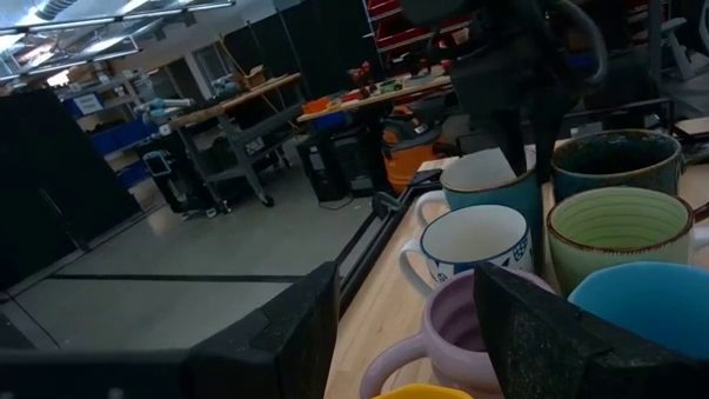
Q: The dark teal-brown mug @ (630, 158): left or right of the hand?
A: right
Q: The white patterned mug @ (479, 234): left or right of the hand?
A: right
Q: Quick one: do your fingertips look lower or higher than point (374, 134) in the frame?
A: lower
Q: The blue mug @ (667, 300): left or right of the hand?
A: right
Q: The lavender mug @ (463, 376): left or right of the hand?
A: right
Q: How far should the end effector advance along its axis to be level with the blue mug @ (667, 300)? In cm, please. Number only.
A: 9.4
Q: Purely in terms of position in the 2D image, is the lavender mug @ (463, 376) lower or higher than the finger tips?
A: lower
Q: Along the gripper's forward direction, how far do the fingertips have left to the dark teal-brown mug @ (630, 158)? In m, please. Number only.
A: 0.245
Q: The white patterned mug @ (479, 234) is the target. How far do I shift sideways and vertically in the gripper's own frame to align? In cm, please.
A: 6.7 right / 5.9 down
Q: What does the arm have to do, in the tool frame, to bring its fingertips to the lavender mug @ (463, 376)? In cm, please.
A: 3.4 right / 9.2 down / 6.2 forward
